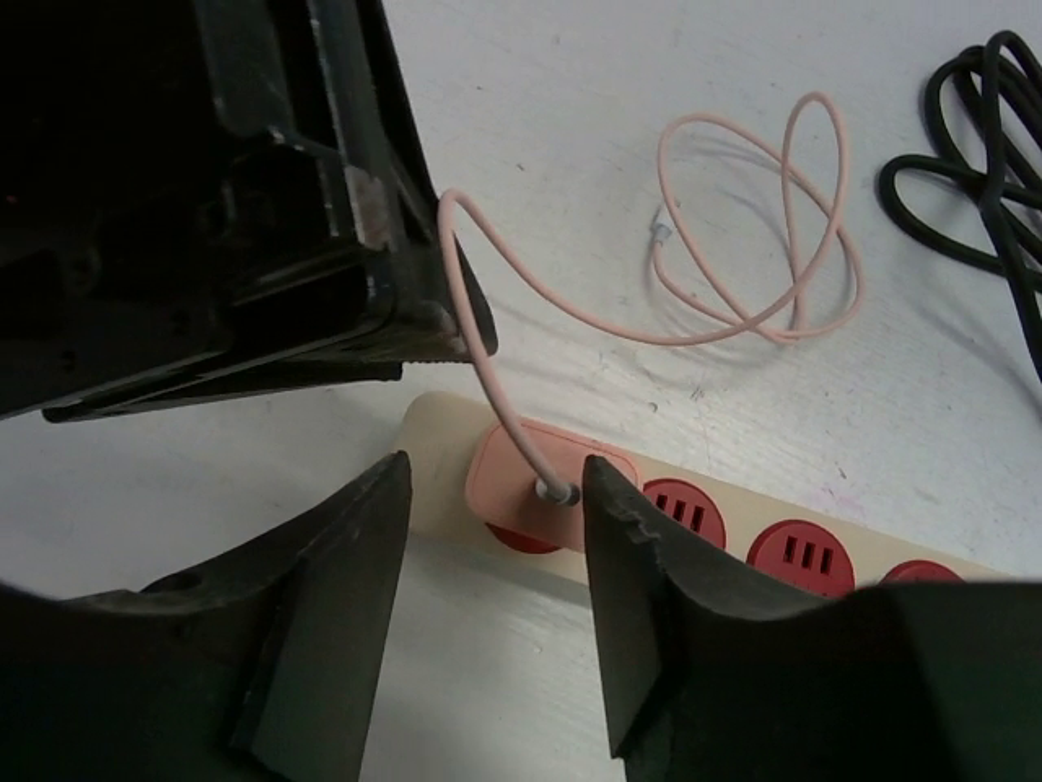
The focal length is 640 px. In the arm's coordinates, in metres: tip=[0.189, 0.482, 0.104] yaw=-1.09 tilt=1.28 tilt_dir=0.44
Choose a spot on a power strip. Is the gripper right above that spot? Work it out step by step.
Power strip: pixel (819, 553)
Going straight down, the gripper lands at: (482, 513)
Offset right in the picture ≈ 0.113 m
Offset up in the picture ≈ -0.008 m
Picture right, in the arm's axes = (cos(yaw), sin(yaw)) = (cos(-1.09), sin(-1.09)) = (0.462, -0.887)
Picture up, in the arm's axes = (-sin(yaw), cos(yaw)) = (0.887, 0.462)
Move = offset right × picture right + offset up × picture up = 0.113 × (0.462, -0.887) + (-0.008) × (0.887, 0.462) = (0.045, -0.104) m
Target = tip + move = (0.189, 0.482) + (0.045, -0.104) = (0.234, 0.378) m
Distance to move = √(0.045² + (-0.104)²) = 0.113 m
Lined up (within 0.02 m)? 0.113 ≥ 0.02, so no
